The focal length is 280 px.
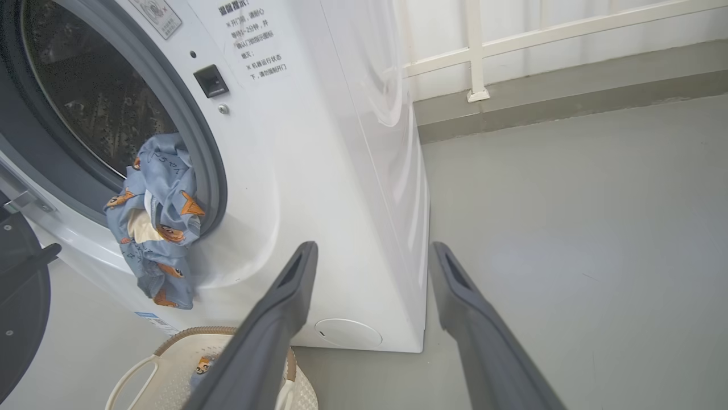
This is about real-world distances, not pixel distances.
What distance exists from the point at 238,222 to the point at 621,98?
101.4 cm

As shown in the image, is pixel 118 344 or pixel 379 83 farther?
pixel 118 344

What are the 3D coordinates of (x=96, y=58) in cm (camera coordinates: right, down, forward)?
(-41.9, -23.0, 41.4)

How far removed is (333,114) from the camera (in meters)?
0.197

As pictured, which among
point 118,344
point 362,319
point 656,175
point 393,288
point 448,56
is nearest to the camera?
point 393,288

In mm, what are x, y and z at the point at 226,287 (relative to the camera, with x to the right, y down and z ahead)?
(-189, 114, 383)

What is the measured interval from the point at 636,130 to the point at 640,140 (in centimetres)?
4.8

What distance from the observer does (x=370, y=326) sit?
14.87 inches

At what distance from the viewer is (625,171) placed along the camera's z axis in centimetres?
58.5

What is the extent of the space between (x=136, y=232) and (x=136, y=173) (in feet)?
0.238

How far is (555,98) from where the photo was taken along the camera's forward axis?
785 millimetres

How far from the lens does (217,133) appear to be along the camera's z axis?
0.788 feet

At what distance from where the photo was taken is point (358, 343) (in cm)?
42.0

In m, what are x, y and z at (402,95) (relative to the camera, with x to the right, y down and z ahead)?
(0.064, -0.180, 0.460)

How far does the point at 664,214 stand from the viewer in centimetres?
47.5

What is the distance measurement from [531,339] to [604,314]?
110 mm

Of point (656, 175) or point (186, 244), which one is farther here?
point (656, 175)

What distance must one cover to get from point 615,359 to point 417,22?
35.21 inches

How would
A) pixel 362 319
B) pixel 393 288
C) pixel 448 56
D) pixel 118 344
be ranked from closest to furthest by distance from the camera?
pixel 393 288
pixel 362 319
pixel 118 344
pixel 448 56

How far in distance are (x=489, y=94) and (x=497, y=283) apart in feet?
2.235

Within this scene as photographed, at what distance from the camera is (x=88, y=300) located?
850 millimetres

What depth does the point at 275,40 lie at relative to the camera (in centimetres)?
16.8

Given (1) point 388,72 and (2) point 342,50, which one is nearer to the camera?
(2) point 342,50
